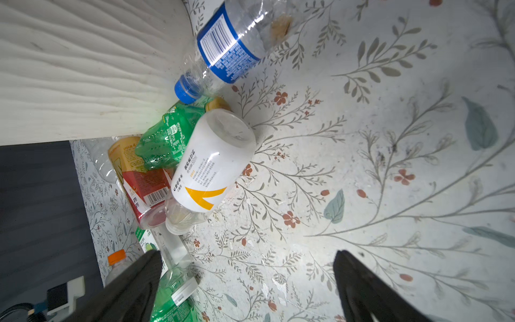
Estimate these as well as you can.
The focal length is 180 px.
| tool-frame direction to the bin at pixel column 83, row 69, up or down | up |
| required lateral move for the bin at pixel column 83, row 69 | left |
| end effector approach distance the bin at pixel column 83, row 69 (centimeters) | 12.0 |
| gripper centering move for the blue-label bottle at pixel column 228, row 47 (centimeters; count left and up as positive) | +1.6, +9.7 |
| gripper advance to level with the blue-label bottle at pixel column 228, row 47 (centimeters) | 12.5 |
